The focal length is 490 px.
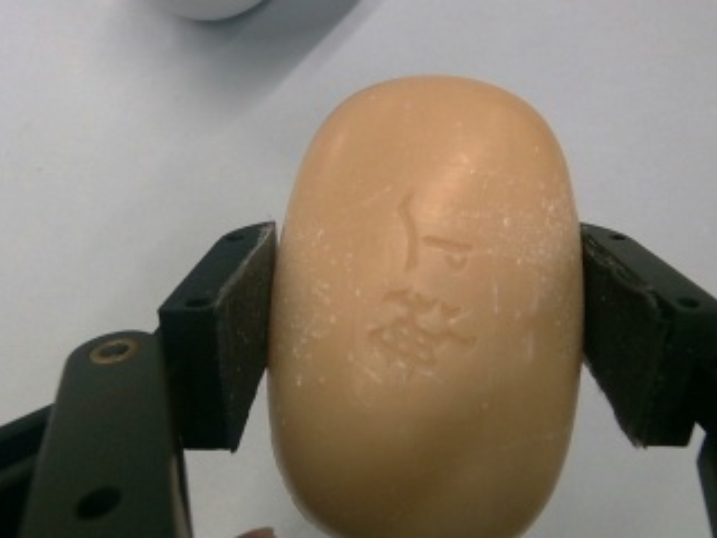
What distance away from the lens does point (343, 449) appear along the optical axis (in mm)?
77

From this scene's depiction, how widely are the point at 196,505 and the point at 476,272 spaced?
0.505ft

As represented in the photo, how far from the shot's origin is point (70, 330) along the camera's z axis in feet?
0.651

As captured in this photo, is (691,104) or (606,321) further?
(691,104)

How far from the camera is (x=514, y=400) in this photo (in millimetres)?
77

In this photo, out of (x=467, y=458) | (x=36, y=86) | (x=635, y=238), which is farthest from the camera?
(x=36, y=86)

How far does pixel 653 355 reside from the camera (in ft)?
0.236

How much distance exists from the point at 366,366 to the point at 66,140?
20.3 cm

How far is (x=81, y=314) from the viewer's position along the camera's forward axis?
0.655 ft

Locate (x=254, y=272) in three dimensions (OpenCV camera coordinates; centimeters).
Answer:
(-1.9, 0.1, 9.0)

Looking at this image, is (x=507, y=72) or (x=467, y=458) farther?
(x=507, y=72)

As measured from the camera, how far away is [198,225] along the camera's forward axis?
204 mm

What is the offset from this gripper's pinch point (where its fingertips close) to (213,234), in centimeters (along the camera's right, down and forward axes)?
(-7.0, -1.0, 9.5)

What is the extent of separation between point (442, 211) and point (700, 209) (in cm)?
16.7

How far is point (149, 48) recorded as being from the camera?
0.738 feet

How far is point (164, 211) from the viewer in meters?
0.207

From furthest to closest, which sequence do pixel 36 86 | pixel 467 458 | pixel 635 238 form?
pixel 36 86 → pixel 635 238 → pixel 467 458

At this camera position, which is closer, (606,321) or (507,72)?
(606,321)

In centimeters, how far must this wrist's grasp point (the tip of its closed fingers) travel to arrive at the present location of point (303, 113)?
12.6

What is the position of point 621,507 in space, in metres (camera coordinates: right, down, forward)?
(0.095, 0.086, 0.167)

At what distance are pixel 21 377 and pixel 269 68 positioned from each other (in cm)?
16.1

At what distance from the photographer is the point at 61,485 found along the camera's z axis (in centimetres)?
5.2

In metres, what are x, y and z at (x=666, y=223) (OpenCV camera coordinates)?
(0.124, -0.019, 0.188)

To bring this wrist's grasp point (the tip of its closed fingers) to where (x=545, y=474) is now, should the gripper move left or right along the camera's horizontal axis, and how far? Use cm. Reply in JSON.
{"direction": "right", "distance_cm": 2.0}

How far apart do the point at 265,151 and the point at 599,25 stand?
0.158 m

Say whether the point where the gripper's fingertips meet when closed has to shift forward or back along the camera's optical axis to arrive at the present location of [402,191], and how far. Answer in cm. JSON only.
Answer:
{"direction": "back", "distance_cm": 2.6}

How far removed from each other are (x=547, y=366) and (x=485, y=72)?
0.166m
